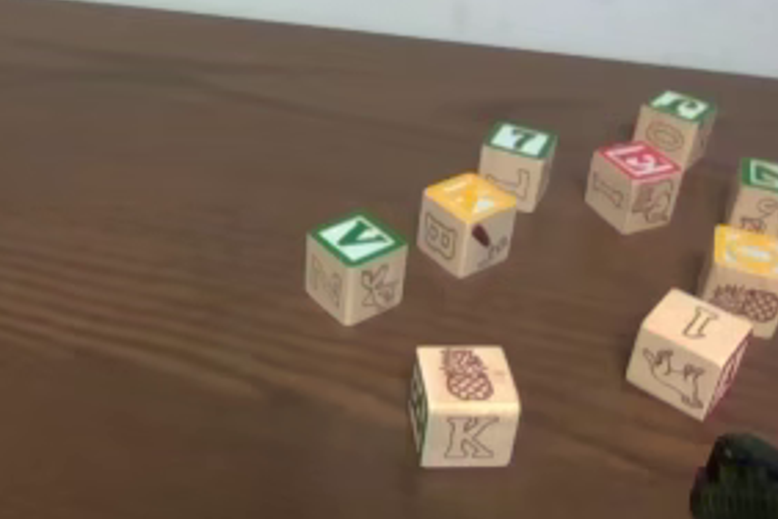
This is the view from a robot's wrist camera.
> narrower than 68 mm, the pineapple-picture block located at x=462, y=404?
Yes.
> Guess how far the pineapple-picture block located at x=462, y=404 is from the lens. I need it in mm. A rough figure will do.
288 mm.
